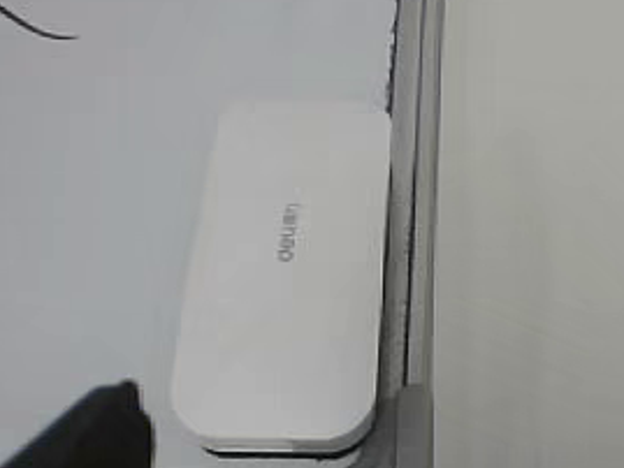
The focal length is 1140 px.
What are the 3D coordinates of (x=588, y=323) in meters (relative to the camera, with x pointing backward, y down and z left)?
(-0.369, 0.030, -0.091)

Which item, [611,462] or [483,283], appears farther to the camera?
[483,283]

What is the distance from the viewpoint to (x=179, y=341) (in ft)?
1.145

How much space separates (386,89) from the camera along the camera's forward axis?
435 mm

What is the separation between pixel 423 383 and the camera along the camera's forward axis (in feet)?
1.163

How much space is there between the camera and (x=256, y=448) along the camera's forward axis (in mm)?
331

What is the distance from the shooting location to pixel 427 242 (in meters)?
0.390

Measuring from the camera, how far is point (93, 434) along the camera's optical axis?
0.106m

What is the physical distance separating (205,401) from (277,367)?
2.3 centimetres

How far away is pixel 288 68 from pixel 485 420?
169 millimetres

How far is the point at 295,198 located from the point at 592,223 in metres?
0.105

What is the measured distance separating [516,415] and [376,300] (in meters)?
0.058

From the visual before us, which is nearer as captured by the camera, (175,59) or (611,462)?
(611,462)

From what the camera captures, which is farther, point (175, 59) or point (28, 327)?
point (175, 59)

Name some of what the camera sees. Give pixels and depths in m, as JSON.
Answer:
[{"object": "eraser", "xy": [286, 274], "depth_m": 0.357}]

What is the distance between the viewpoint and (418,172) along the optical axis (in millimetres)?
408

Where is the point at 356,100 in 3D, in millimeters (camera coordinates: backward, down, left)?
(-432, -51, -17)

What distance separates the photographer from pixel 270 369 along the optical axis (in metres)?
0.338
